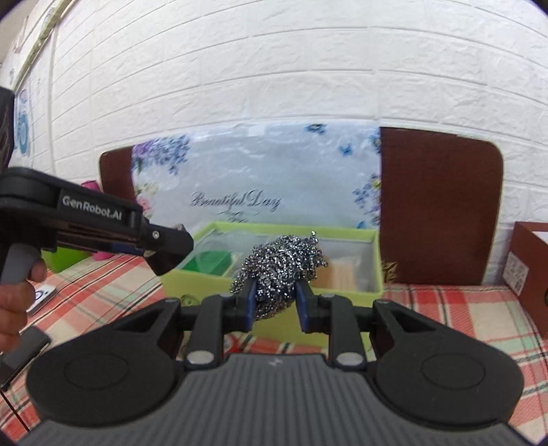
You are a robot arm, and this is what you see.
### Checking: how far is pixel (464, 220) from my camera right now? (Unit: centimetres) Format: JSON
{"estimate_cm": 31.2}

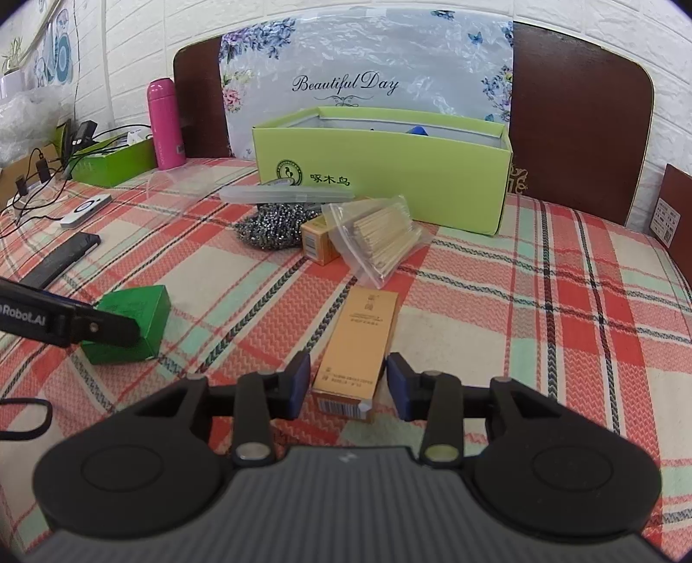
### Checking: how far is pixel (360, 29) from my camera right now? (Unit: centimetres) Format: JSON
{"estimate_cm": 35.1}

